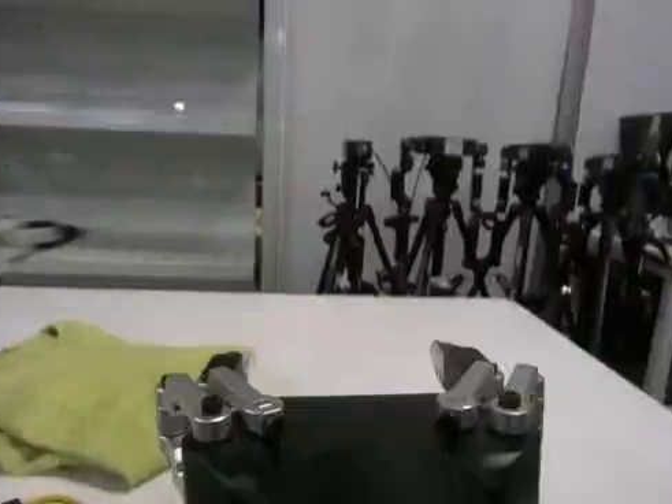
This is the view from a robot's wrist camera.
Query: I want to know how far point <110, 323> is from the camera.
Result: About 59.8 centimetres.
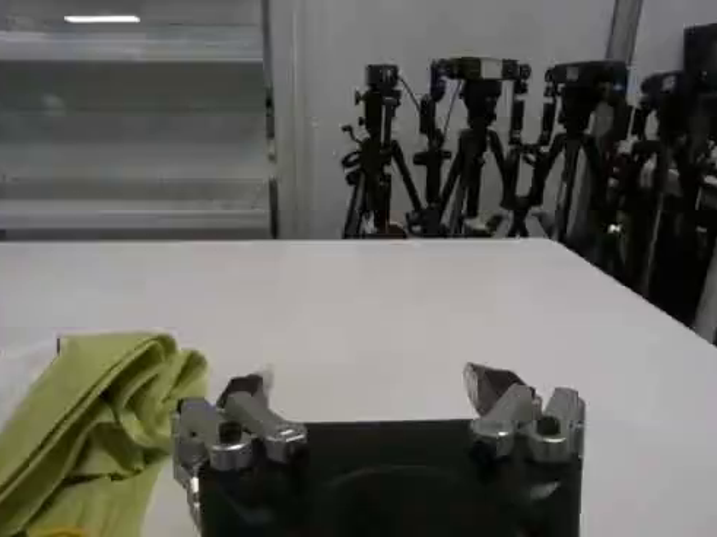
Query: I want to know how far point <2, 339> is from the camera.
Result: About 43.9 centimetres.
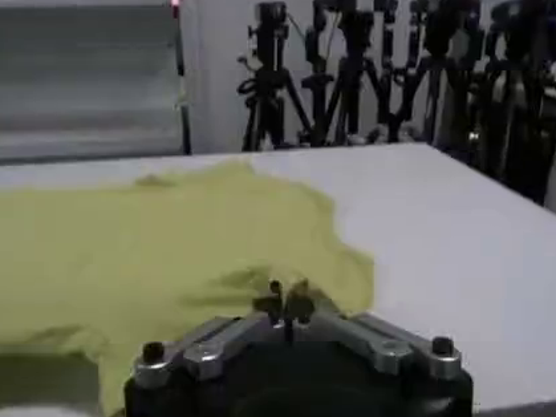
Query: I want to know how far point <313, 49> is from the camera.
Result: About 128.0 centimetres.
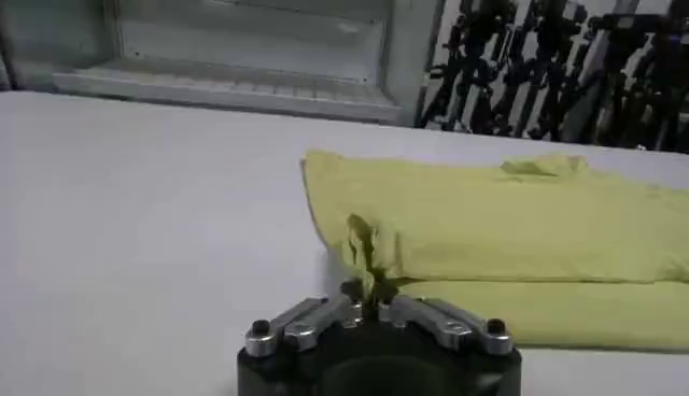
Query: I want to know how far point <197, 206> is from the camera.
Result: About 29.8 centimetres.
